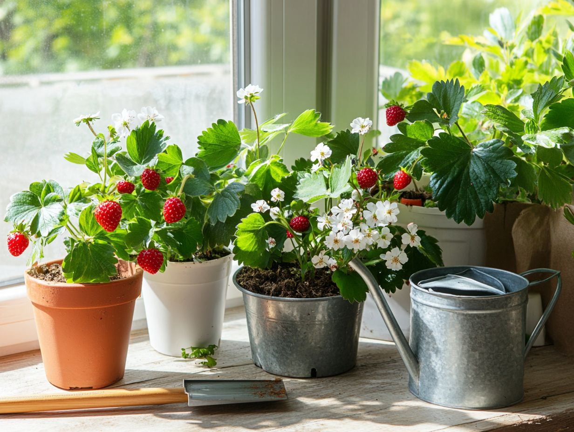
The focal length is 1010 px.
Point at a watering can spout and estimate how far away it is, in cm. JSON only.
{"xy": [389, 320], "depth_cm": 111.0}
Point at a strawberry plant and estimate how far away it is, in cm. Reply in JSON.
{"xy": [343, 216], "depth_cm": 111.1}
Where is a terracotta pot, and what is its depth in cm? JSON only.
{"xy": [85, 327], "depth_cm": 112.2}
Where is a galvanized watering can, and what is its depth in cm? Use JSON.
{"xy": [465, 333], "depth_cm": 107.5}
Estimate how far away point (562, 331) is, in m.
1.26
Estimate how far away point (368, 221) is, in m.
1.10
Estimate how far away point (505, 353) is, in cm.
108.5
